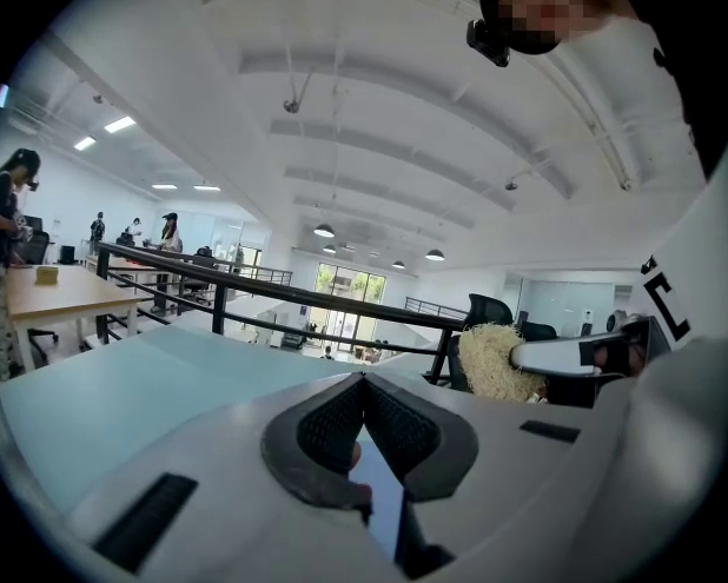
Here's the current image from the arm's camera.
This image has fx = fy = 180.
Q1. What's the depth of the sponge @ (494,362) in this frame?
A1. about 14 centimeters

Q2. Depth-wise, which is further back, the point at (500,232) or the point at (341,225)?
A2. the point at (341,225)

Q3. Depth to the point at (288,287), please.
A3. about 90 centimeters

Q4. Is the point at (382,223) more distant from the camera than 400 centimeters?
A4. yes

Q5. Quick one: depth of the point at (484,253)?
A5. about 446 centimeters

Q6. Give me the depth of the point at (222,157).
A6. about 179 centimeters

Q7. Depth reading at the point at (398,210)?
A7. about 483 centimeters

